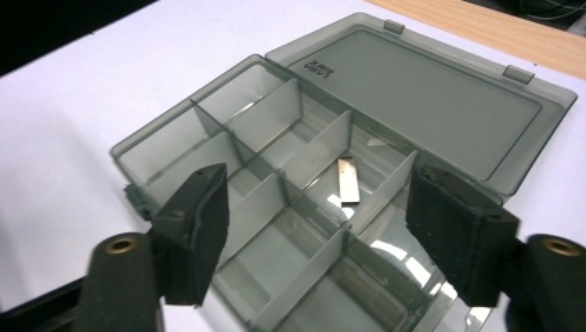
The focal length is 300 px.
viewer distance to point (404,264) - 17.3 cm
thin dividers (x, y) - (314,157)
